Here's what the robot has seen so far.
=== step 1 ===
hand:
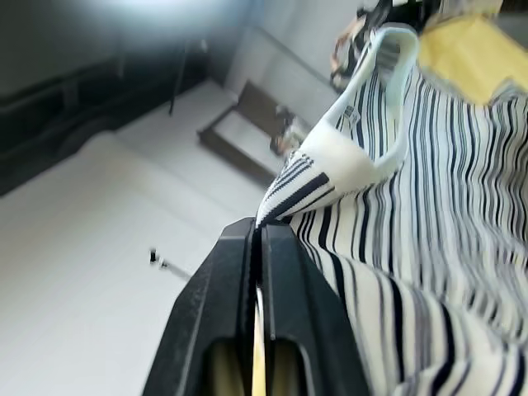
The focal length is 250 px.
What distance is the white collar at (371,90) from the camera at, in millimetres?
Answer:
138 mm.
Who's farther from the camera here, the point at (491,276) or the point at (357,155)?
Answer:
The point at (491,276).
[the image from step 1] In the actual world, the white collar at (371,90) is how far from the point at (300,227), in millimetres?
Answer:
93 mm.
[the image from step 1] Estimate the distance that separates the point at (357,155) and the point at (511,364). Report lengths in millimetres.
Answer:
112 mm.
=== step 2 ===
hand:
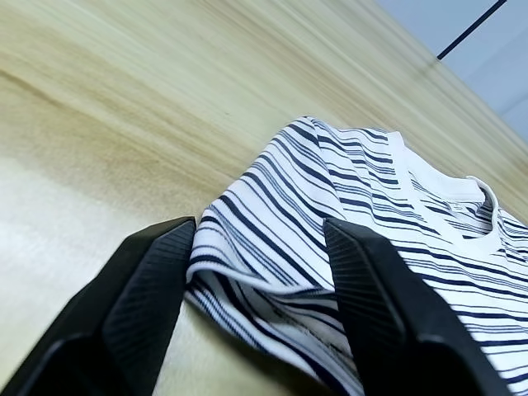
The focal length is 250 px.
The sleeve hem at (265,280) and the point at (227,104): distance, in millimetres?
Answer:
103 mm.
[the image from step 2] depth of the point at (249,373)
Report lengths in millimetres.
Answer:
84 mm.
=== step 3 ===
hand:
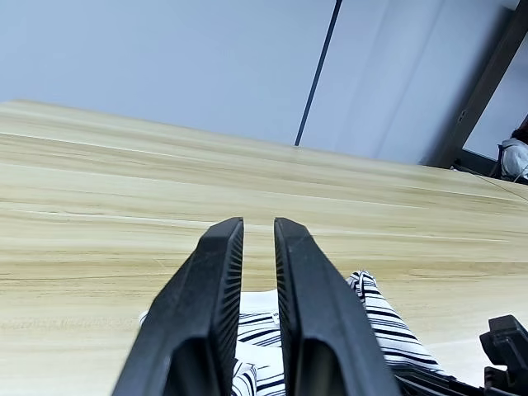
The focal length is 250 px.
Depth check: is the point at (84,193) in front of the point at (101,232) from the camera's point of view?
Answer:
No.
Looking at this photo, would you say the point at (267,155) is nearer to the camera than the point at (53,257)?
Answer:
No.
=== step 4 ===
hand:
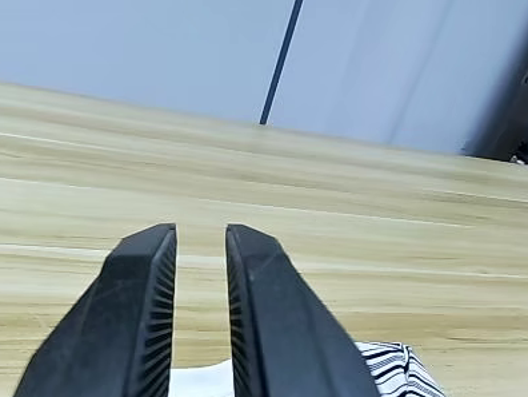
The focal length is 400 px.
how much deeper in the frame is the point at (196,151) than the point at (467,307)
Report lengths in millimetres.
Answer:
204 mm.
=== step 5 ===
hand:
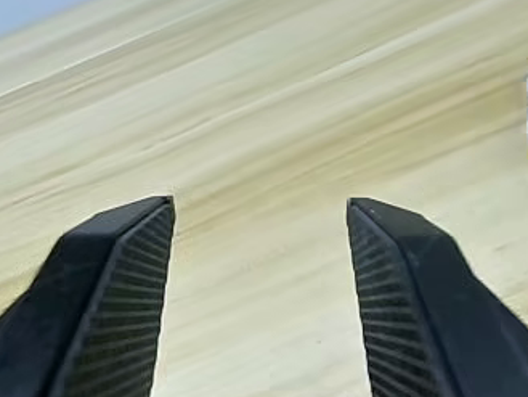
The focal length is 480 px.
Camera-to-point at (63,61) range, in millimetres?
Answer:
622 mm.
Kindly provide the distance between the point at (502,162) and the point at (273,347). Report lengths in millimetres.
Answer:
155 mm.
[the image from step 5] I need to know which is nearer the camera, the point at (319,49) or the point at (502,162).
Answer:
The point at (502,162).
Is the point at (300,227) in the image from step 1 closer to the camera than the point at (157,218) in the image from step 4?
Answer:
Yes.
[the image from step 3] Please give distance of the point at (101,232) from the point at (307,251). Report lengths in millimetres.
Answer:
324 mm.
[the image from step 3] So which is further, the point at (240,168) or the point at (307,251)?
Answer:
The point at (240,168).
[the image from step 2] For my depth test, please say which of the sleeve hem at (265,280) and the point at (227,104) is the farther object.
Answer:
The point at (227,104).
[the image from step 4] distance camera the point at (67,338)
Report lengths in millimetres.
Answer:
57 mm.
